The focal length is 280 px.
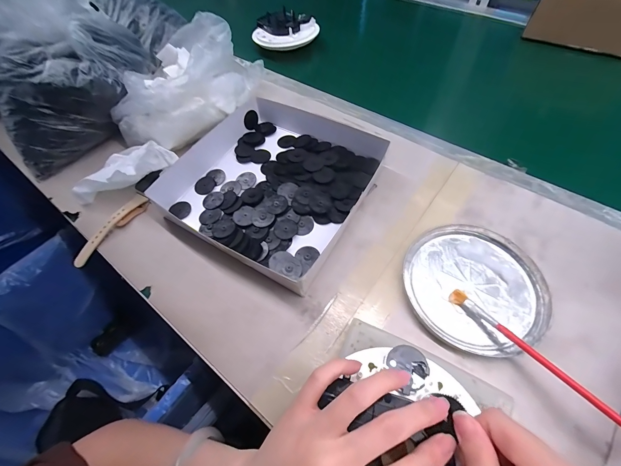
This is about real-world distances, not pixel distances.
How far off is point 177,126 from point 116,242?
0.533 ft

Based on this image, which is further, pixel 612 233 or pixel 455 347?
pixel 612 233

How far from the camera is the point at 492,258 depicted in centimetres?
28.7

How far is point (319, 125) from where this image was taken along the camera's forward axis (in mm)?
382

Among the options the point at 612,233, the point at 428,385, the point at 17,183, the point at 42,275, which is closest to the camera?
the point at 428,385

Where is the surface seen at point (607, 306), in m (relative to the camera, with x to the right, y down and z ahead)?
(0.273, 0.068, 0.258)

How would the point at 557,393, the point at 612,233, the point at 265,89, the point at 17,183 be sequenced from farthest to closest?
the point at 17,183 → the point at 265,89 → the point at 612,233 → the point at 557,393

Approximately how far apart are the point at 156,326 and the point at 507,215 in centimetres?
75.9

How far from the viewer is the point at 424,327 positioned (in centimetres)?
25.9

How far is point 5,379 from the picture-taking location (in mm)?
567

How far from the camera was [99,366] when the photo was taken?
0.683 metres

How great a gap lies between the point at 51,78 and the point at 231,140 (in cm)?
21.2

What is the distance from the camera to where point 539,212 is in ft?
1.019

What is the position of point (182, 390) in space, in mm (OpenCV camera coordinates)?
(-178, 220, 392)

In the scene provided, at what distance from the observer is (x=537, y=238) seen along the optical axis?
0.973 feet

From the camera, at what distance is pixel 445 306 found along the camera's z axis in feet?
0.875

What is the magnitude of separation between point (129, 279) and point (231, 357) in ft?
0.474

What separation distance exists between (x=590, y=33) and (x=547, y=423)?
597mm

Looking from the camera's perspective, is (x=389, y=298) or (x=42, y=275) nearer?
(x=389, y=298)

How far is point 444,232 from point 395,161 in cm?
11.6

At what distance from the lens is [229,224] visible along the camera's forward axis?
1.053ft

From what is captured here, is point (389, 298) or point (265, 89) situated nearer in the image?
point (389, 298)

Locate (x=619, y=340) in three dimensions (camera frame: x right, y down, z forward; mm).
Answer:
(267, 93, 242)
